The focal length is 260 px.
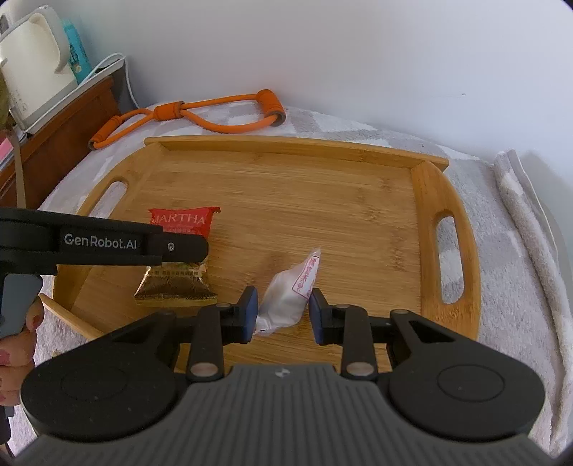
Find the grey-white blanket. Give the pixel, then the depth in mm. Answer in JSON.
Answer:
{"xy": [501, 251], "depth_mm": 201}

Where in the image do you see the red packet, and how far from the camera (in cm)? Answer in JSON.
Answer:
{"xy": [179, 220], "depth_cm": 19.5}

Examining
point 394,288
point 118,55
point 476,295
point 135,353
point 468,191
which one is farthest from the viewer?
point 118,55

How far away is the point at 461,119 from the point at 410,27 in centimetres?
14.8

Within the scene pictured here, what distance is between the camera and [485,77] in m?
0.233

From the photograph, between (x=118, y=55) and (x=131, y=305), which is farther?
(x=118, y=55)

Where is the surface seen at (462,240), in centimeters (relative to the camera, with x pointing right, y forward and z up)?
(13.4, 16.9, -0.8)

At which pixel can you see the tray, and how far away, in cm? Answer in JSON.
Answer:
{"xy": [322, 200], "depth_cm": 24.3}

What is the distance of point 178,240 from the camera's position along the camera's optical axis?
140 mm

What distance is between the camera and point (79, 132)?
437 millimetres

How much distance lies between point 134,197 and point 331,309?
26.6cm

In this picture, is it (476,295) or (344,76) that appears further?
(344,76)

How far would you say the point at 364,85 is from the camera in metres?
0.341

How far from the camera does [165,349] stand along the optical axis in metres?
0.069

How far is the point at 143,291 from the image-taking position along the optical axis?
0.177 meters

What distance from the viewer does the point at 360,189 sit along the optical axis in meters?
0.248

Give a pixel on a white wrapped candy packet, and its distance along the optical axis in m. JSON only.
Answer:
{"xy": [290, 294], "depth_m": 0.136}

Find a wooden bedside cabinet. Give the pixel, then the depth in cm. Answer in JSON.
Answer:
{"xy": [64, 132], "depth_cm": 40.1}

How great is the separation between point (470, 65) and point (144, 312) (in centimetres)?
45.2

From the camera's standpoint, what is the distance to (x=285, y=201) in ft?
0.811

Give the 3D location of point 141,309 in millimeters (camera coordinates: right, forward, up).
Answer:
(-116, 191, -65)

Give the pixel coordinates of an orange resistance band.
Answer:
(215, 114)

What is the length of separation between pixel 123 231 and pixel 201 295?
0.300 feet
